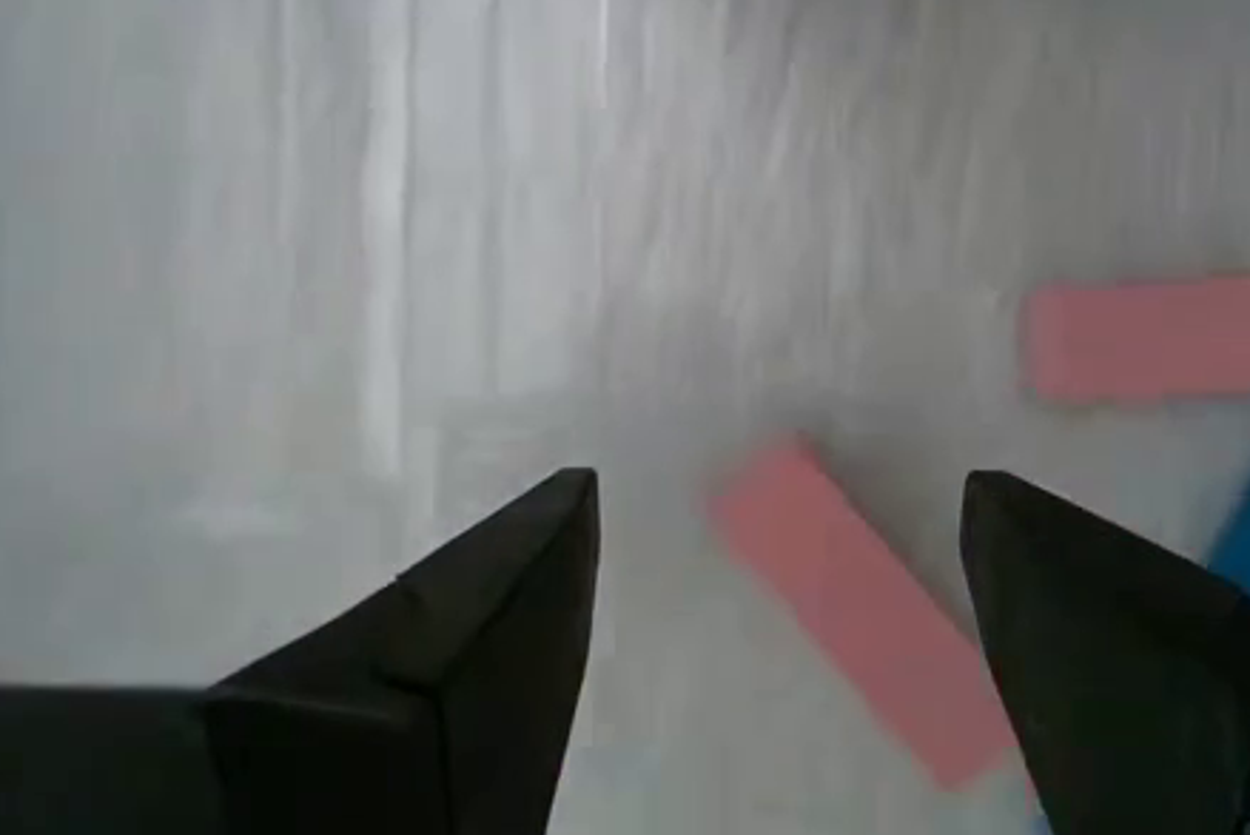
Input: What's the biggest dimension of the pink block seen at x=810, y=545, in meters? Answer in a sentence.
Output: In the real world, the longest dimension of the pink block seen at x=810, y=545 is about 0.076 meters.
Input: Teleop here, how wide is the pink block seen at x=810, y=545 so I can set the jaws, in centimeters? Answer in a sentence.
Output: The pink block seen at x=810, y=545 has a width of 2.3 centimeters.
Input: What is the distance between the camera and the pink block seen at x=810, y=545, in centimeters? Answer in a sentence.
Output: The distance between the lens and the pink block seen at x=810, y=545 is 18.4 centimeters.
